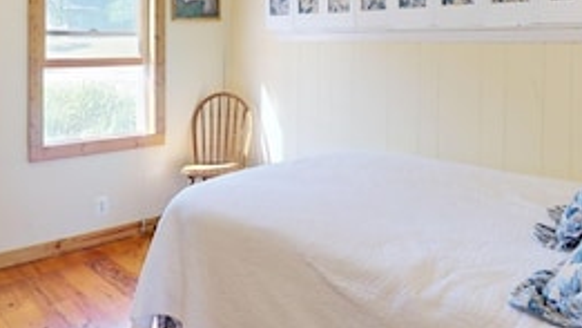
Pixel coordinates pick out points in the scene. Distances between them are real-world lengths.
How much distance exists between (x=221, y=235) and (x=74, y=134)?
1.76m

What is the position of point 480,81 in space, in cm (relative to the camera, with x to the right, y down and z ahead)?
(87, -41, 292)

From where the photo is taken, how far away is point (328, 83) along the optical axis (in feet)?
11.5

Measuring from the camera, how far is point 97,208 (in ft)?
11.2

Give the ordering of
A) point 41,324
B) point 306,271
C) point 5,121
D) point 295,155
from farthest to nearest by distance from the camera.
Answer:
point 295,155 → point 5,121 → point 41,324 → point 306,271

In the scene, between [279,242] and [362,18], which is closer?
[279,242]

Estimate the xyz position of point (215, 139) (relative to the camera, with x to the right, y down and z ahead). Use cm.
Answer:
(-57, -18, 395)

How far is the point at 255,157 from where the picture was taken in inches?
159

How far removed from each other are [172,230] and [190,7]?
2.09m

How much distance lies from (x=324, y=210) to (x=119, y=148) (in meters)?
1.93

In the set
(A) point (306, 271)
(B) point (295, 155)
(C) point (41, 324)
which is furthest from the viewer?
(B) point (295, 155)

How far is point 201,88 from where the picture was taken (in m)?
3.92

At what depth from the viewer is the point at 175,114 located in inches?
149

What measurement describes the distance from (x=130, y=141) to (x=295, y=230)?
2031 millimetres

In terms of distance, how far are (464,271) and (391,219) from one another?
0.39 meters

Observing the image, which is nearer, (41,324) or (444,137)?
(41,324)

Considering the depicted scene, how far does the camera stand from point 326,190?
226cm

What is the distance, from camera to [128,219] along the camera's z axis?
3.62 metres

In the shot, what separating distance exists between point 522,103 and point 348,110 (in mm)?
936

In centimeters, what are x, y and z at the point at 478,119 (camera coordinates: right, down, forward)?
(86, -23, 295)

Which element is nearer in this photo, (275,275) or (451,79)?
(275,275)

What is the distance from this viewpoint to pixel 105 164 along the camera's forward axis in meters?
3.43

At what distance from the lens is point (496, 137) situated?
9.58ft
